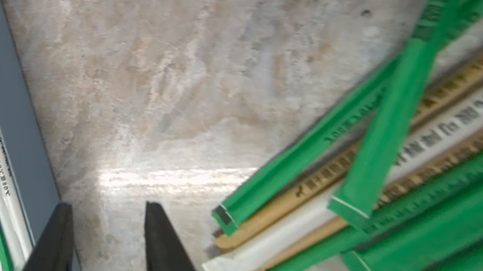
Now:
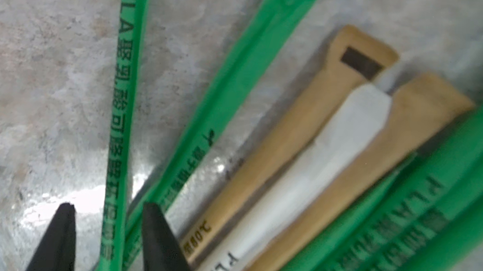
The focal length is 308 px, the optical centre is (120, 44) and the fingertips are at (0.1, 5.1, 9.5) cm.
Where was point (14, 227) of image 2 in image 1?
[295, 27]
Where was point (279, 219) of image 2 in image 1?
out of view
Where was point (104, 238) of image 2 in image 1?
[425, 21]
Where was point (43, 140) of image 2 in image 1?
out of view
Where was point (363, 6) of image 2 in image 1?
out of view
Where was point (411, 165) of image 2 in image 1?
out of view
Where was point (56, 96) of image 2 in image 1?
out of view
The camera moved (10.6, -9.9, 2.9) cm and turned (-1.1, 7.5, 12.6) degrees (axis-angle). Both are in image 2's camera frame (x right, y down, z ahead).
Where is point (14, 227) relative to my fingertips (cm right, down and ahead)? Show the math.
In image 1: (295, 27)
Lens distortion: small
Corrected for the turn = (295, 27) rotated by (1.1, -7.5, -12.6) degrees = (238, -9)
Parallax in y = -9 - 227 = -236 px
Pixels from centre = -9 - 44 = -53 px
Depth = (focal length * move down - pixels from centre * move ahead) / parallax = (308 * (-9.9) - (-53) * 2.9) / (-236) = (-3049.2 - (-153.7)) / (-236) = -2895.5 / (-236) = 12.3 cm
Right of the camera: about -4.2 cm
Down from the camera: about 6.8 cm
From the fingertips = (right, down, depth) - fingertips = (-4.2, 6.8, 12.3) - (0.1, 5.1, 9.5) = (-4.3, 1.7, 2.8) cm
Is that point where the fingertips would close? no
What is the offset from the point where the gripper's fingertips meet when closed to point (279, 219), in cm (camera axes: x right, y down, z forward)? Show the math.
In image 1: out of view, so can't triangulate
Estimated depth: about 10.1 cm
Right of the camera: about 5.2 cm
Down from the camera: about 5.4 cm
From the fingertips = (right, down, depth) - fingertips = (5.2, 5.4, 10.1) - (0.1, 5.1, 9.5) = (5.1, 0.3, 0.6) cm
Is that point where the fingertips would close? no
